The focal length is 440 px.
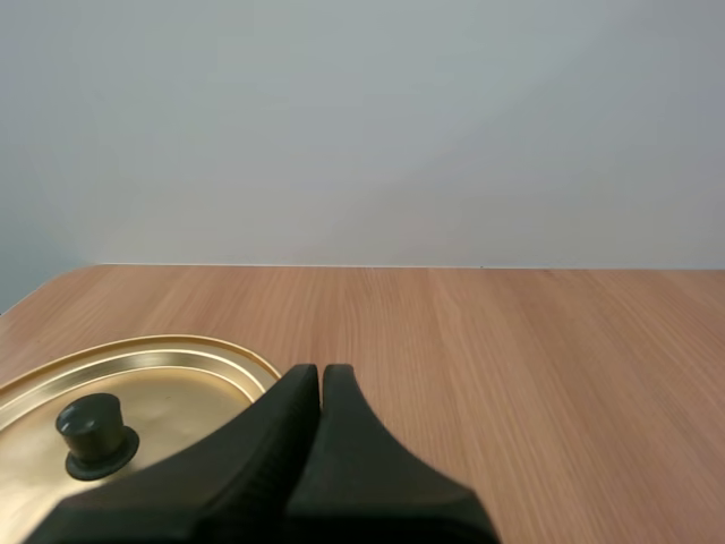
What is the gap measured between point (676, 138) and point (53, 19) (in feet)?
1.953

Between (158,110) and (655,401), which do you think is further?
(158,110)

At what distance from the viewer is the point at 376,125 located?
43.1 centimetres

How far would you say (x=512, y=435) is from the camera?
29.1cm

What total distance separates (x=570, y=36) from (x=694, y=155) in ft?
0.605

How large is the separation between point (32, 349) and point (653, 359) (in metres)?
0.519

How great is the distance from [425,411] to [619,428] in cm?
13.1

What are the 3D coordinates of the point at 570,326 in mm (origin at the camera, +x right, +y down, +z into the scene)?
(184, 52, 405)

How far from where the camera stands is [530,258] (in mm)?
498

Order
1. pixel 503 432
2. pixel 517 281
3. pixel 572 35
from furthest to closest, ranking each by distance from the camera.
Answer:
1. pixel 517 281
2. pixel 572 35
3. pixel 503 432

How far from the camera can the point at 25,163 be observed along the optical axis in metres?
0.446

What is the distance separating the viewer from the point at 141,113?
16.71 inches

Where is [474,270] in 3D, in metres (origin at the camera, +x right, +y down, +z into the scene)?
(0.118, -0.001, 0.503)

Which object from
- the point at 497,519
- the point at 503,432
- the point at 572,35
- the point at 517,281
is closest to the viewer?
the point at 497,519

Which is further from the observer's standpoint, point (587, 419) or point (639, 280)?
point (639, 280)

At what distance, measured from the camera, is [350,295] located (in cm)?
45.1

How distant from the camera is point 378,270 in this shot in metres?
0.501

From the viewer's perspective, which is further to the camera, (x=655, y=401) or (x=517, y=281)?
(x=517, y=281)

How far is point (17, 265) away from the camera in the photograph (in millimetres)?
501

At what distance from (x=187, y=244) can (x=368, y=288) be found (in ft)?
0.690

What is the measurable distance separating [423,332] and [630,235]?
0.896ft

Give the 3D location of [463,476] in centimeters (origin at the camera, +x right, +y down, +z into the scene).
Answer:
(5.6, 12.4, 26.3)

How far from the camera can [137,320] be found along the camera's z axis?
406mm
